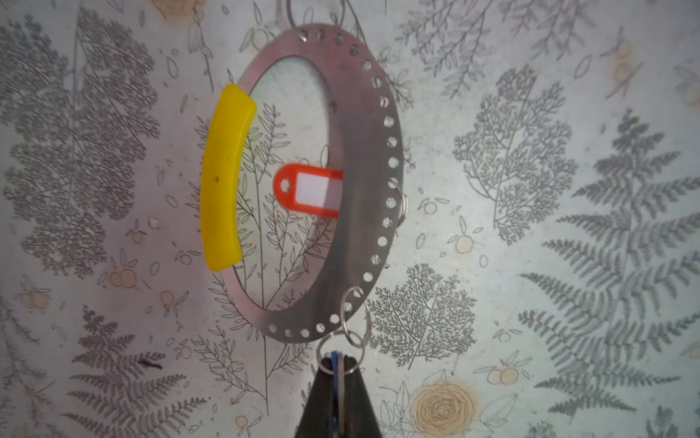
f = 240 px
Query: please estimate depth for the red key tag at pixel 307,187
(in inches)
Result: Roughly 4.9 in from the viewpoint.
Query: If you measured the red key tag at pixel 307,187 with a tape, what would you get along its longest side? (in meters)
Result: Around 0.035 m, longest side.
